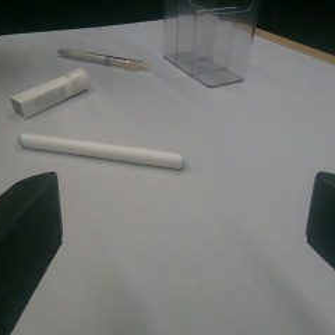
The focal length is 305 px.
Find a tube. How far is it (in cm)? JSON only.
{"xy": [49, 91], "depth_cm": 31.9}
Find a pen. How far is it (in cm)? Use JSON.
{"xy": [102, 57], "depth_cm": 42.9}
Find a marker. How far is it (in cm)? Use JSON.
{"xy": [101, 151], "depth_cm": 25.4}
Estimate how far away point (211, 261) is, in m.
0.183
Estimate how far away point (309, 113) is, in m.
0.333
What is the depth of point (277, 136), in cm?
29.5
